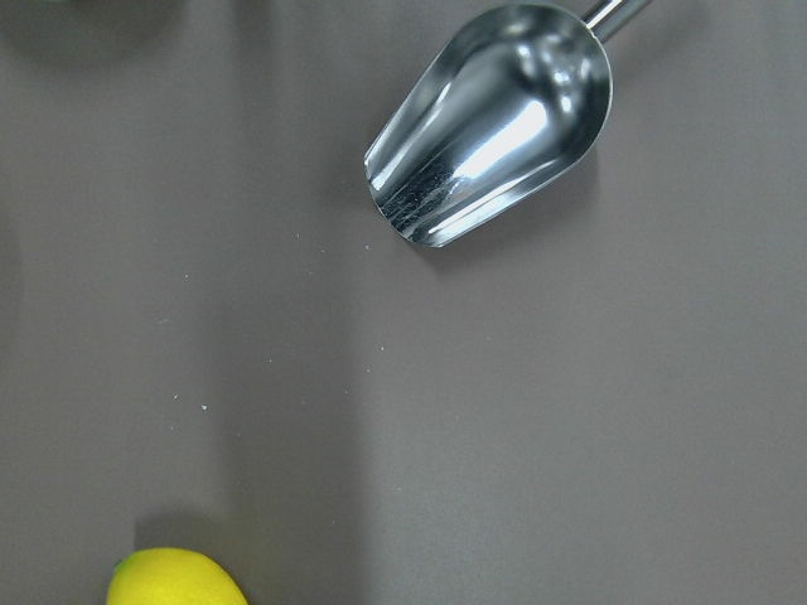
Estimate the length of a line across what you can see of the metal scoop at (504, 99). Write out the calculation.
Actual span ≈ 9.5 cm
Endpoints: (445, 48), (576, 162)
Apparent span = sqrt((576 - 445)^2 + (162 - 48)^2) = 174 px
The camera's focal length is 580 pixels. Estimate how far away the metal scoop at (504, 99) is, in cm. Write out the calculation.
Depth = focal length * actual span / apparent span = 580 * 9.5 / 174 = 31.7 cm
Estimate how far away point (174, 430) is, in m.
0.37
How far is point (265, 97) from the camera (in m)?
0.36
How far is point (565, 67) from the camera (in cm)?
31.7
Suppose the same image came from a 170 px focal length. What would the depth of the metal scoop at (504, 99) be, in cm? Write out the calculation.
Depth = focal length * actual span / apparent span = 170 * 9.5 / 174 = 9.3 cm
